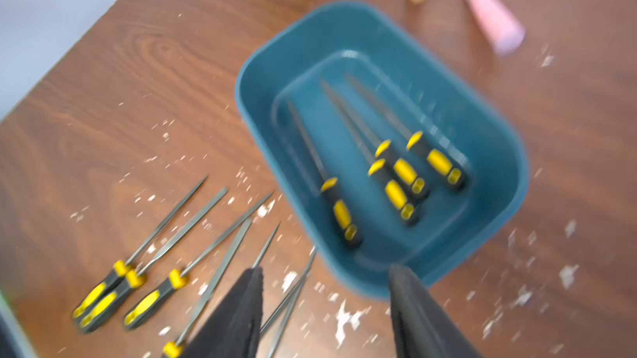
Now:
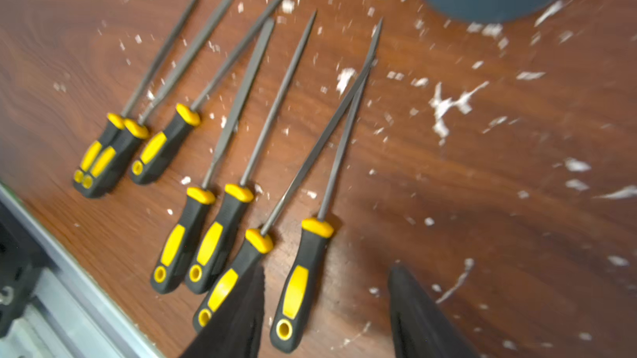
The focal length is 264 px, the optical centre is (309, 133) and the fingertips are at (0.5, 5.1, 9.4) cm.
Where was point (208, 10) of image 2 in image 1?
[208, 195]
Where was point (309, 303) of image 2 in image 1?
out of view
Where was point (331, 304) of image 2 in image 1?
out of view
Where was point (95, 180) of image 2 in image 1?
[92, 320]
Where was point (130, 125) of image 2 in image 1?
[131, 275]
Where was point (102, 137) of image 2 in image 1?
[106, 280]
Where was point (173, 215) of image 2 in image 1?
out of view
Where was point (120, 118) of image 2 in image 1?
[124, 266]
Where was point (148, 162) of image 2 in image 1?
[140, 314]
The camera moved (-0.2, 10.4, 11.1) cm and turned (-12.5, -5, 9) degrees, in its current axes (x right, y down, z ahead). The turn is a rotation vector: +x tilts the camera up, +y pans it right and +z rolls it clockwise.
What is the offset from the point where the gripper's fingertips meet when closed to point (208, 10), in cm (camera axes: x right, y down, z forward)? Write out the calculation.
Match in image 1: (208, 195)
Lens distortion: small, but non-square pixels can throw off triangulation
Depth by eye ≈ 21.0 cm
Right of the camera ≈ -8.0 cm
Down from the camera ≈ -9.1 cm
From the fingertips = (right, down, depth) - fingertips = (-8.0, -9.1, 21.0) - (0.5, 5.1, 9.4) = (-8.5, -14.2, 11.6) cm
Would closing now pinch that exact spot? no
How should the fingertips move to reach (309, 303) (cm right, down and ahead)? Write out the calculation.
Match in image 1: out of view, so can't triangulate
Depth by eye ≈ 13.6 cm
Right of the camera ≈ 0.0 cm
Down from the camera ≈ 8.2 cm
From the fingertips = (right, down, depth) - fingertips = (0.0, 8.2, 13.6) - (0.5, 5.1, 9.4) = (-0.5, 3.1, 4.2) cm
Would closing now pinch that exact spot? no
